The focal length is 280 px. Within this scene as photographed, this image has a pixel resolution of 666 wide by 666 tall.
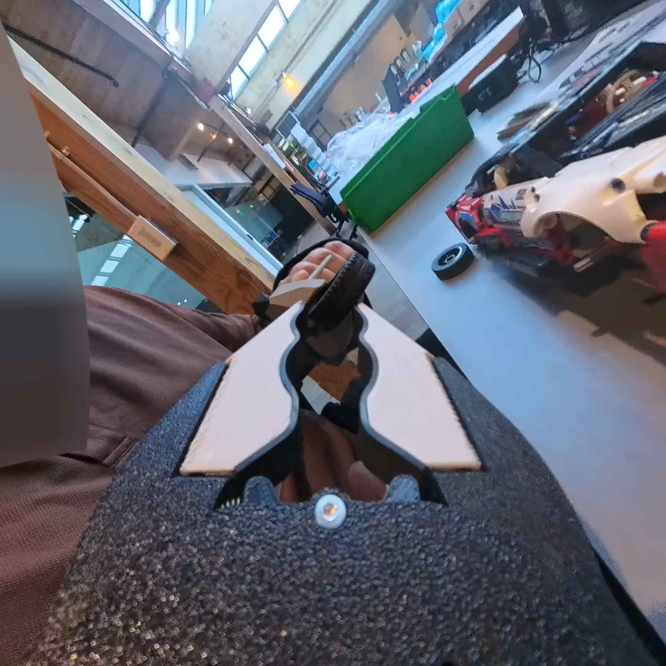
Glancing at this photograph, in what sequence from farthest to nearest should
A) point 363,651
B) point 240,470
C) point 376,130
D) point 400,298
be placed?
point 400,298 → point 376,130 → point 240,470 → point 363,651

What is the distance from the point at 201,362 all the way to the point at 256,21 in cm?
590.1

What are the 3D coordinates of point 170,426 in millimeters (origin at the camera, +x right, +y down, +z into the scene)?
(-42, 24, 72)

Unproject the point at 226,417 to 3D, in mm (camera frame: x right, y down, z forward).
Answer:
(-28, 22, 74)

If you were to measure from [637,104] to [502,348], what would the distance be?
0.14 meters

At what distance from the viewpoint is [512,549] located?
47 millimetres

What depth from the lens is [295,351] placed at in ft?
0.33

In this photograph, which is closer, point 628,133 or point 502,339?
point 628,133

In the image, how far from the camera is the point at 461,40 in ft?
8.69

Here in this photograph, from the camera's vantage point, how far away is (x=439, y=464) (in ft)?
0.21

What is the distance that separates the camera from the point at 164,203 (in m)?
0.83

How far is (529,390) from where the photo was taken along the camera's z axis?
0.17 meters

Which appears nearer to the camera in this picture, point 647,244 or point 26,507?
point 647,244

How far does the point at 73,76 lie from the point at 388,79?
3.42 metres

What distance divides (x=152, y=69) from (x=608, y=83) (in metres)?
5.60

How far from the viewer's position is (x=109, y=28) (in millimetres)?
3006

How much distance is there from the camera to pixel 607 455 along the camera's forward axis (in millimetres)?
127
